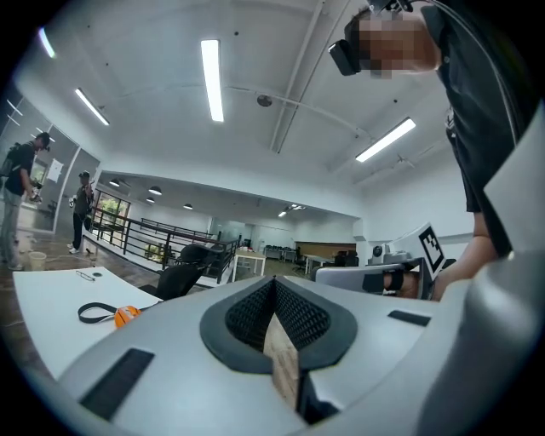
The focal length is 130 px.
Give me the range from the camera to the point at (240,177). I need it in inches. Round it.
Around 112 in.
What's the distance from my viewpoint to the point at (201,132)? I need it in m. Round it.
It's roughly 2.81 m from the lens.
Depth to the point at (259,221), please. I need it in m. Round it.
It's about 5.18 m away.
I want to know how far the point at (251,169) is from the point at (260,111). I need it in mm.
About 1290 mm.
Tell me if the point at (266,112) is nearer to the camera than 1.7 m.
no
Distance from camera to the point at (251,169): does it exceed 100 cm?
yes
